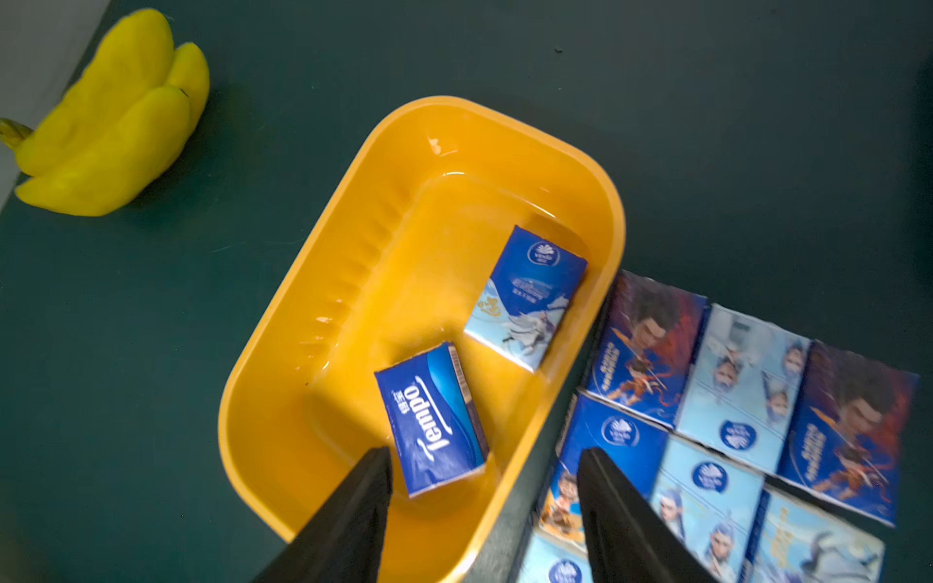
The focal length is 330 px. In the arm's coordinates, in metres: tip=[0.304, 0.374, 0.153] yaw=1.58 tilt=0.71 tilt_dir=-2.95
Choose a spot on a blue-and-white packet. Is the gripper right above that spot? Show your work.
Blue-and-white packet: pixel (525, 297)
Where the gripper would land: (501, 415)
Offset right in the picture ≈ 0.018 m
Offset up in the picture ≈ 0.070 m
Picture right, in the arm's axes = (cos(yaw), sin(yaw)) = (cos(1.58), sin(1.58)) = (-0.009, 1.000)
Picture up, in the arm's axes = (-sin(yaw), cos(yaw)) = (-1.000, -0.009)
Move = offset right · picture right + offset up · picture up = 0.018 · (-0.009, 1.000) + 0.070 · (-1.000, -0.009) = (-0.070, 0.017) m
New position = tip + move = (0.304, 0.374) + (-0.070, 0.017) = (0.234, 0.391) m
Length of the move = √((-0.070)² + 0.017²) = 0.072 m
Lined up (within 0.02 m)? 0.072 ≥ 0.02, so no
